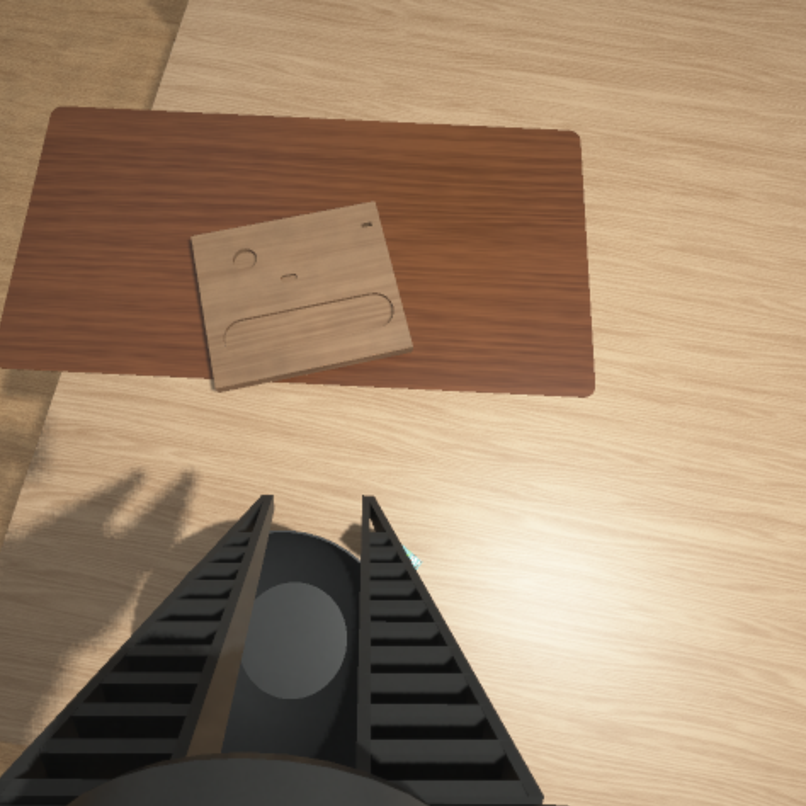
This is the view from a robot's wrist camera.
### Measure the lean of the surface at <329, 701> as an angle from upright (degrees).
43°

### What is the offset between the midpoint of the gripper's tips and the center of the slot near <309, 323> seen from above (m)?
0.193 meters

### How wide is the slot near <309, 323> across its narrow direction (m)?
0.038 meters

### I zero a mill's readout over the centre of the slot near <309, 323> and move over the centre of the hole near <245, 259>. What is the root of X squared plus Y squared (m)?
0.095 meters

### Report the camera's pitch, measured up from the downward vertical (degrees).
16°

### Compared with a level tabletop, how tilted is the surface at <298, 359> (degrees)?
1°

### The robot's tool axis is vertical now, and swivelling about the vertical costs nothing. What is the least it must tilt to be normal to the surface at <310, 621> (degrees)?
0°

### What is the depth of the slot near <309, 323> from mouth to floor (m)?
0.005 meters

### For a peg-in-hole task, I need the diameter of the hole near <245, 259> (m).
0.023 meters

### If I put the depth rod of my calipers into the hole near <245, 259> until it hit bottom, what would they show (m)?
0.006 meters

